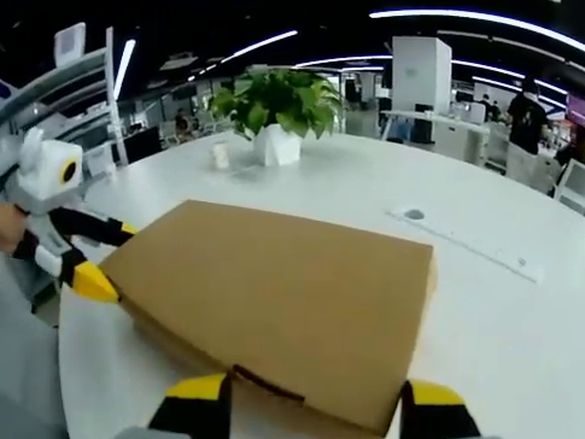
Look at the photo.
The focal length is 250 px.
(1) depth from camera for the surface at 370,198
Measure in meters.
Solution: 0.493
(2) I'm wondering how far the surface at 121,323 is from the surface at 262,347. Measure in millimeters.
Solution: 257
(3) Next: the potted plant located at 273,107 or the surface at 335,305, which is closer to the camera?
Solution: surface at 335,305
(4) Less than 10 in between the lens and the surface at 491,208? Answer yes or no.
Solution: no
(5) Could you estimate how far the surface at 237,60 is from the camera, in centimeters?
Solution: 595.1
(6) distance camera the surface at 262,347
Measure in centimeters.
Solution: 11.0
